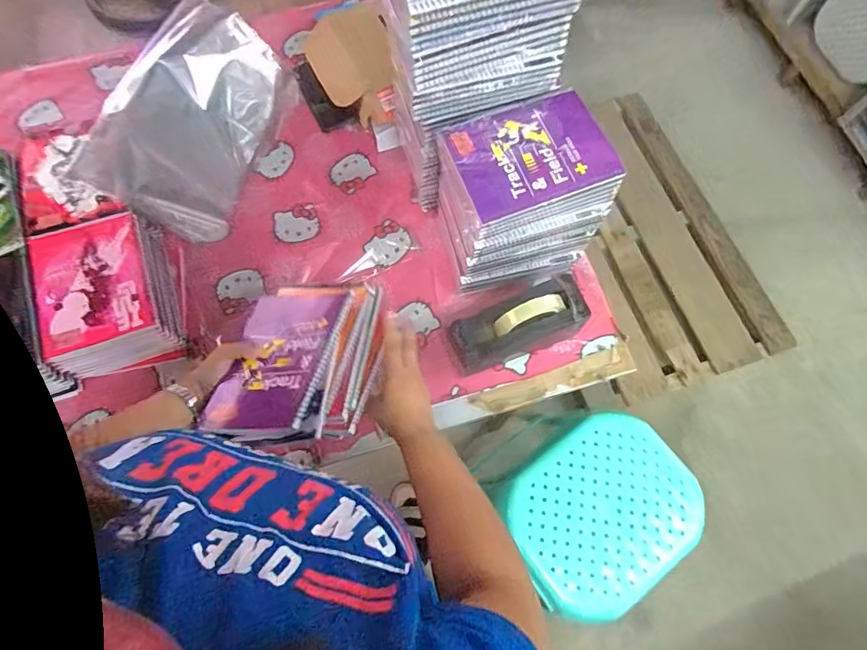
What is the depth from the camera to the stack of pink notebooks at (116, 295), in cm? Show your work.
Opposite edges: (97, 219), (120, 371)
Physical span across the view ≈ 23.7 cm
Apparent span = sqrt((120 - 97)^2 + (371 - 219)^2) = 154 px
Focal length ≈ 490 px
Depth = focal length * physical span / apparent span = 490 * 23.7 / 154 = 75.4 cm
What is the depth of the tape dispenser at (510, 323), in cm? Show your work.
Opposite edges: (456, 354), (583, 296)
Physical span across the view ≈ 21.0 cm
Apparent span = sqrt((583 - 456)^2 + (354 - 296)^2) = 140 px
Depth = focal length * physical span / apparent span = 490 * 21.0 / 140 = 73.5 cm
